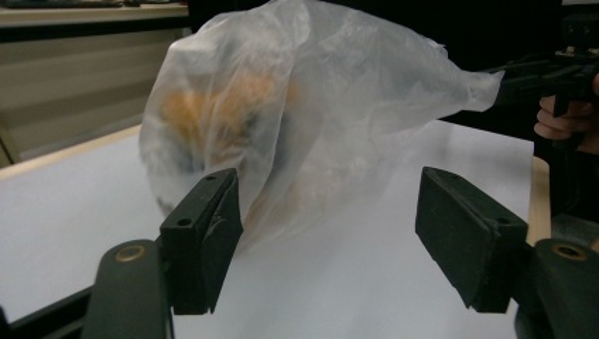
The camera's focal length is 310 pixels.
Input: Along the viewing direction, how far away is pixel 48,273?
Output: 9.7 inches.
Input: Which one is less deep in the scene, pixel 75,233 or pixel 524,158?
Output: Pixel 75,233.
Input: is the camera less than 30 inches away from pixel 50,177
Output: Yes.
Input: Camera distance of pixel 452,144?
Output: 18.5 inches.
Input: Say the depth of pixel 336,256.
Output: 10.8 inches.
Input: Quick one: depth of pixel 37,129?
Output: 51.7 inches.
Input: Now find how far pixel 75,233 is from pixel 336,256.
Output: 9.6 inches.
